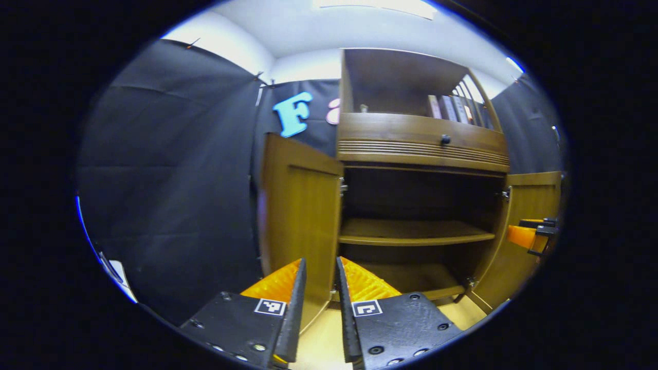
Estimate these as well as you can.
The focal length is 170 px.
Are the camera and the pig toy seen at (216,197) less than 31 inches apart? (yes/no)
Can't see any pig toy
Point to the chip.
Not in frame
Compute the depth of the brown wooden shoe cabinet seen at (421,149) in camera coordinates. [inches]
13.2
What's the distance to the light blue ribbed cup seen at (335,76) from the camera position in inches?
Light blue ribbed cup not found
